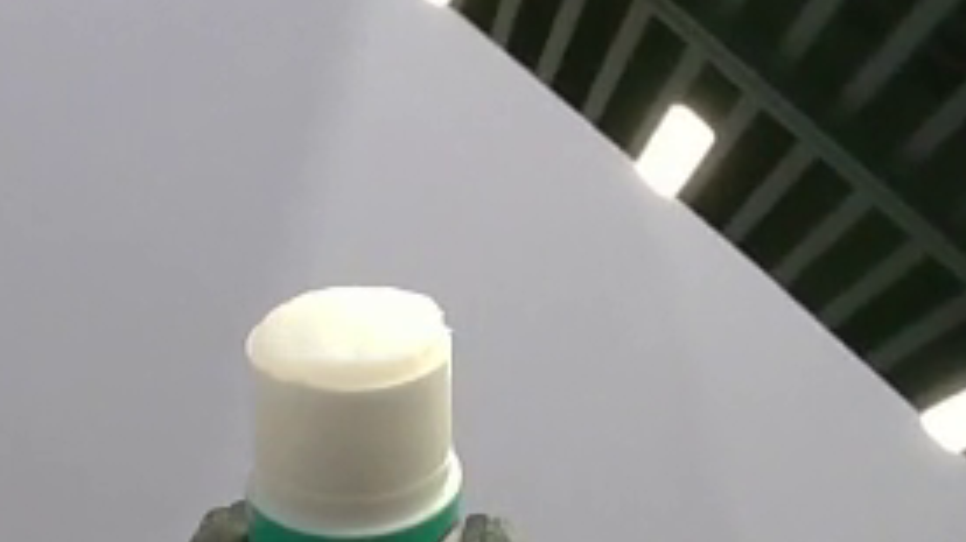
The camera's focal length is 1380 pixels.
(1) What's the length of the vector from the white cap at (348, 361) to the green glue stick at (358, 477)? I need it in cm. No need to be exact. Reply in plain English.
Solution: The vector from the white cap at (348, 361) to the green glue stick at (358, 477) has a length of 1 cm.
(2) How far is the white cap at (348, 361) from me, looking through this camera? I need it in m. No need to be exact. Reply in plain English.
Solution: The white cap at (348, 361) appears at a camera distance of 0.11 m.
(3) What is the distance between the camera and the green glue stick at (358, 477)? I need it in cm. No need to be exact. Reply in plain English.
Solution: Along the camera's viewing axis, the green glue stick at (358, 477) is 12 cm out.
